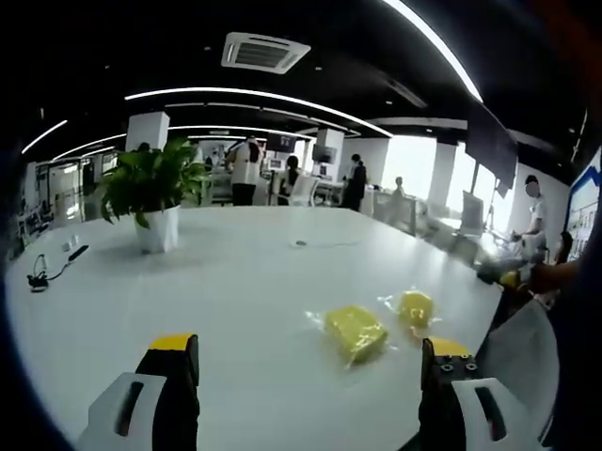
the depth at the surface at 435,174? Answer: ~3726 mm
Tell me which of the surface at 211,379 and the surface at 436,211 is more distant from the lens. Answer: the surface at 436,211
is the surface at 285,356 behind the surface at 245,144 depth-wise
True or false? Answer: false
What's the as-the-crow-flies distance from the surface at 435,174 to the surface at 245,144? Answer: ~3985 mm
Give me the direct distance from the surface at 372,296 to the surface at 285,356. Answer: ~243 mm
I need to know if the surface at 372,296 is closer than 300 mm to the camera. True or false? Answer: false
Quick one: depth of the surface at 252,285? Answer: ~380 mm
